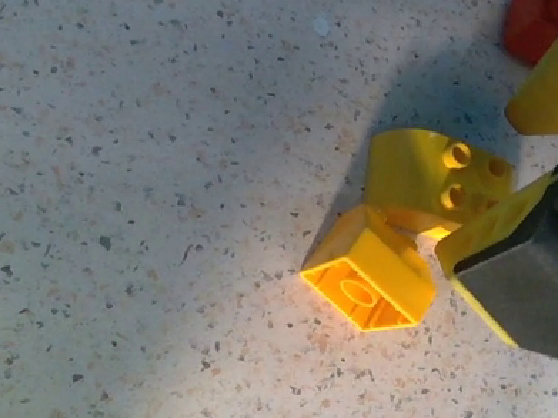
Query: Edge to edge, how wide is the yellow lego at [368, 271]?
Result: ~4.0 cm.
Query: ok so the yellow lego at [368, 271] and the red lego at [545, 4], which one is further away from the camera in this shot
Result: The red lego.
